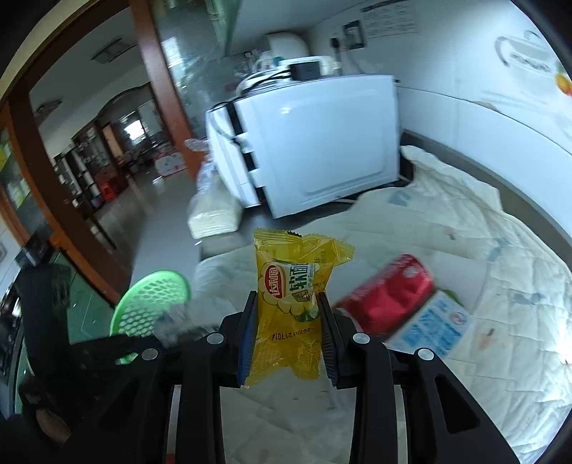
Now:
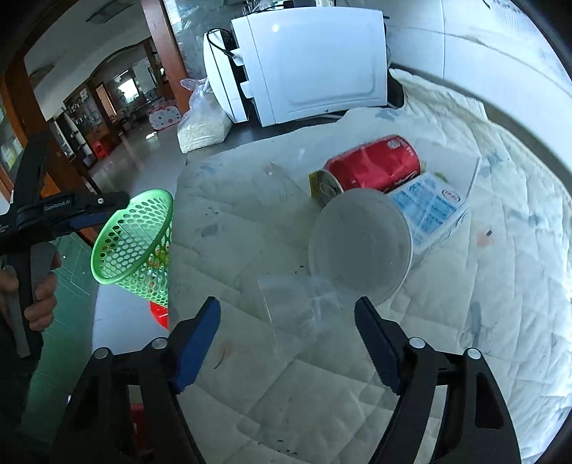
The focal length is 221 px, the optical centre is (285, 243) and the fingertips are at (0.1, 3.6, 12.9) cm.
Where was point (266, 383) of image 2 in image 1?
out of view
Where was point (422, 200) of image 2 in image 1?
[432, 330]
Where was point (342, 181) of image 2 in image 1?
[360, 322]
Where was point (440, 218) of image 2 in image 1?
[445, 349]
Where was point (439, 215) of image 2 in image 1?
[445, 345]
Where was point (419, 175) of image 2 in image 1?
[431, 297]
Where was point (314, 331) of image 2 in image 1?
[336, 448]
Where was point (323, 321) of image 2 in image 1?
[343, 441]
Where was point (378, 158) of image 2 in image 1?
[394, 291]
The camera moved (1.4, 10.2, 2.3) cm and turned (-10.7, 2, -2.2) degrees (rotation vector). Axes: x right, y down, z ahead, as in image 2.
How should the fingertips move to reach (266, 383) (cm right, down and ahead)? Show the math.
Same point in image 1: out of view, so can't triangulate
Depth by eye ≈ 14.6 cm
Right of the camera ≈ -1.5 cm
Down from the camera ≈ 10.9 cm
Offset = (right, down, depth) − fingertips = (-1.5, 10.9, 14.6) − (0.1, 3.6, 12.9) = (-1.6, 7.3, 1.7) cm
Would closing now pinch that exact spot? no
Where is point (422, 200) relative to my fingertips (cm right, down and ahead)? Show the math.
Same point in image 1: (432, 330)
Lens distortion: too large to triangulate
Depth by eye ≈ 17.4 cm
Right of the camera ≈ 12.8 cm
Down from the camera ≈ -4.0 cm
Offset = (right, down, depth) − fingertips = (12.8, -4.0, 17.4) − (0.1, 3.6, 12.9) = (12.7, -7.6, 4.5) cm
Would closing now pinch that exact spot? no
